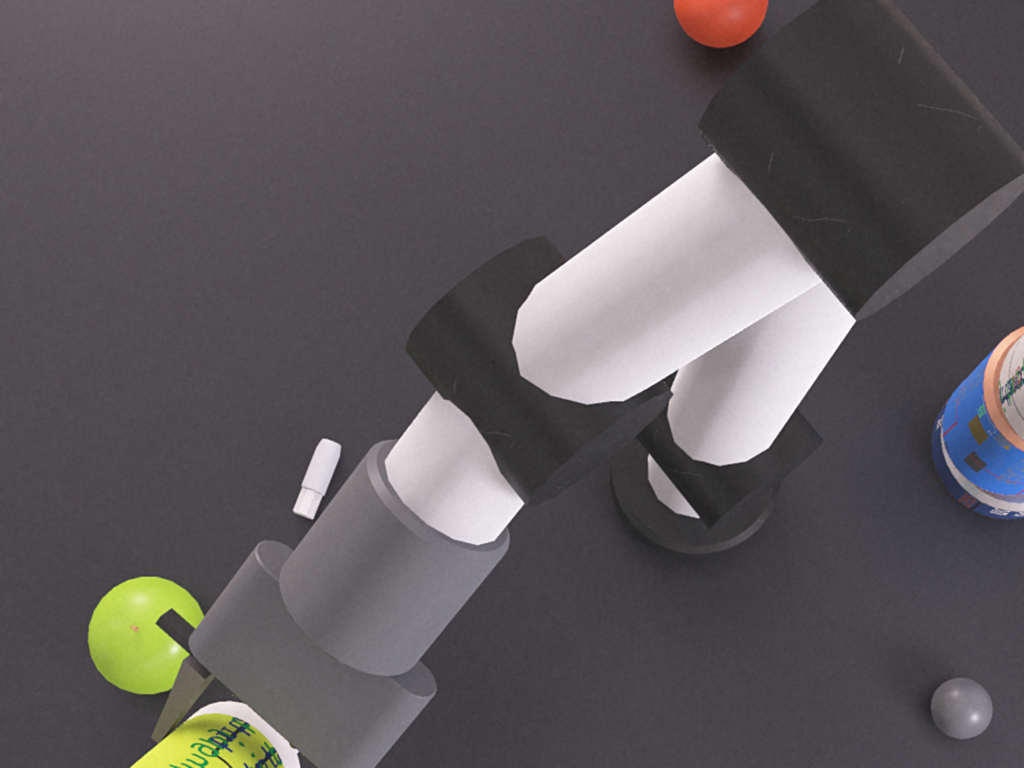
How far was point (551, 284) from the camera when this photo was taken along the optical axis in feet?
2.35

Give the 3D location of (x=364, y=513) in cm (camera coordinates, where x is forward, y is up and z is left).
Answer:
(77.1, -5.2, 5.9)

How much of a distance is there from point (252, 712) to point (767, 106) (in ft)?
1.38

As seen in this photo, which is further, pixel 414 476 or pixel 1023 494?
pixel 1023 494

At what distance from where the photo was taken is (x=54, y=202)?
45.94 inches

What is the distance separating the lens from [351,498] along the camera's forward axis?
2.559 feet

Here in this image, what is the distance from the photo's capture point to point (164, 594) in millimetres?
1059

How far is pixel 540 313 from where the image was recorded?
28.20 inches

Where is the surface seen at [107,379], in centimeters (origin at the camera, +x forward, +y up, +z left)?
(114.1, 0.3, 24.1)

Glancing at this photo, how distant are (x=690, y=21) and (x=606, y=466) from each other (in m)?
0.27

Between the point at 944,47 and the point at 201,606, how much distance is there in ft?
1.85

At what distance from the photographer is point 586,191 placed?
3.824ft

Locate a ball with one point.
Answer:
(961, 708)

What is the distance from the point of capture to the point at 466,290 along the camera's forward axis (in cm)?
73.4

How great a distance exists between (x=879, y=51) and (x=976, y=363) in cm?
58.3

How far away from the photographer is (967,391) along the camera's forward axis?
1.03 m

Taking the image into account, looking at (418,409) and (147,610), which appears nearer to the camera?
(147,610)

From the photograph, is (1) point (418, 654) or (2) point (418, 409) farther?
(2) point (418, 409)
